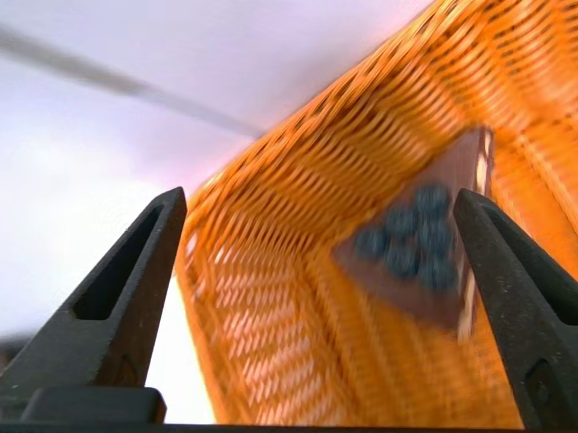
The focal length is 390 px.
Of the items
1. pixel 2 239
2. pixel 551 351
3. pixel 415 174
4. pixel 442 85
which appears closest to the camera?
pixel 551 351

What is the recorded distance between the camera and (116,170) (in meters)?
0.214

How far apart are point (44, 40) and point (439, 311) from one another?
19.0 centimetres

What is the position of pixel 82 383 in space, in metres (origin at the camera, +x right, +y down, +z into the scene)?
(-0.034, 0.028, 0.063)

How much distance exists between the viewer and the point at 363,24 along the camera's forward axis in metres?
0.172

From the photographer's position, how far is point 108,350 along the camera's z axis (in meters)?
0.071

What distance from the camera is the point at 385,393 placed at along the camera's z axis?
8.81 inches

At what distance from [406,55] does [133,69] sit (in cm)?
11.3

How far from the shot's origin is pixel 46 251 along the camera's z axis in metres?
0.264

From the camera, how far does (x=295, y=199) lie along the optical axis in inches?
8.72

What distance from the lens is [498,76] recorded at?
0.171 metres

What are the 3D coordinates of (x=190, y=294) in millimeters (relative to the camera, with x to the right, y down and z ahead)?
(-55, 44, 219)

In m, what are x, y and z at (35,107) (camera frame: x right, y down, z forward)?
(-0.107, -0.046, 0.162)

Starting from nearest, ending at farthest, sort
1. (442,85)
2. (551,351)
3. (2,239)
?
(551,351) < (442,85) < (2,239)

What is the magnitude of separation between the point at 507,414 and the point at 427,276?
0.082 meters

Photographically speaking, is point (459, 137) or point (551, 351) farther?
point (459, 137)

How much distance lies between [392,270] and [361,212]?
0.180 feet

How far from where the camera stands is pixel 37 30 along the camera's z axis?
0.137 metres

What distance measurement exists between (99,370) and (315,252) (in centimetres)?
19.8

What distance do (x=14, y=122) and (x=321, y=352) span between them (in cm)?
20.2

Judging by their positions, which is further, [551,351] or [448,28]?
[448,28]

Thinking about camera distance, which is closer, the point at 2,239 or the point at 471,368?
the point at 471,368

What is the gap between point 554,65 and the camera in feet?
0.551
